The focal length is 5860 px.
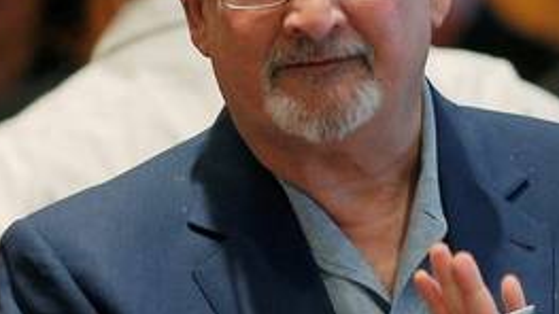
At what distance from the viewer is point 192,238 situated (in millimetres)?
6585

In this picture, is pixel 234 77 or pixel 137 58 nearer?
pixel 234 77

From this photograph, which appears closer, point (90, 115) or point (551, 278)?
point (551, 278)

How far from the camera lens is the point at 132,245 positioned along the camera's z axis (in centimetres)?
655

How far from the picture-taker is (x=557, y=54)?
12.7 m

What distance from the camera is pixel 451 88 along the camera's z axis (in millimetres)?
7766

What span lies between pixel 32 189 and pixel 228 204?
42.6 inches

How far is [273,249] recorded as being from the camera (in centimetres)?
653

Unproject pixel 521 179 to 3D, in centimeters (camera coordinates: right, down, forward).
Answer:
(28, 3, 672)

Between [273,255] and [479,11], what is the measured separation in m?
6.04

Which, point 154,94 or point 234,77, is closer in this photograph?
point 234,77

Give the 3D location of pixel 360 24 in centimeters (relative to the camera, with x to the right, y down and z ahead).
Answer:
(9, -15, 649)

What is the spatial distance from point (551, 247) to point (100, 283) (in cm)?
53

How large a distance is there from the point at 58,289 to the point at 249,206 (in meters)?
0.26

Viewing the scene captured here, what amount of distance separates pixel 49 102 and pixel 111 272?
1444mm

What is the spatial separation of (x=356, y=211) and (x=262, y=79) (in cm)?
21

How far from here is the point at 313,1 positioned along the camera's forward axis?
253 inches

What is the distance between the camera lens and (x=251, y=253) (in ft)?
21.5

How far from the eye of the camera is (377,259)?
659 cm

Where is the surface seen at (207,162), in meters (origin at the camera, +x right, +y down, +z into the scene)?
(-0.08, 0.01, 6.71)

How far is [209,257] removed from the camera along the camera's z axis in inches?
258
